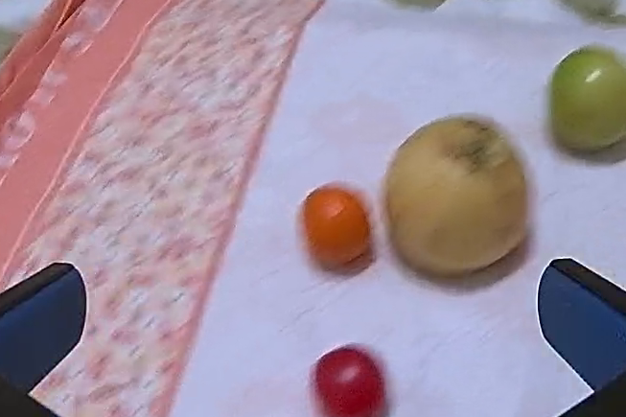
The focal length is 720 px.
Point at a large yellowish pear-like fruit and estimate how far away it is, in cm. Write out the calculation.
Location: (457, 196)
Edge pixels: (446, 118), (465, 277)
Apparent span = √((465 − 446)² + (277 − 118)²) = 160 px
Real span ≈ 7.3 cm
Depth = focal length × real span / apparent span = 720 × 7.3 / 160 = 32.9 cm
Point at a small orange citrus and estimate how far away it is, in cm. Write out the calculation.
Location: (336, 223)
Edge pixels: (329, 184), (342, 271)
Apparent span = √((342 − 329)² + (271 − 184)²) = 88 px
Real span ≈ 4.2 cm
Depth = focal length × real span / apparent span = 720 × 4.2 / 88 = 34.4 cm
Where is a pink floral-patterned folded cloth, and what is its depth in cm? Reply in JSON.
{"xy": [156, 129], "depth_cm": 42.6}
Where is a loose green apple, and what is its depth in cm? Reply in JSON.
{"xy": [592, 98], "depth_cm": 35.8}
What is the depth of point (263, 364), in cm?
30.4
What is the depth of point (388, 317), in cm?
31.7
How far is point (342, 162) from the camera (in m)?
0.394
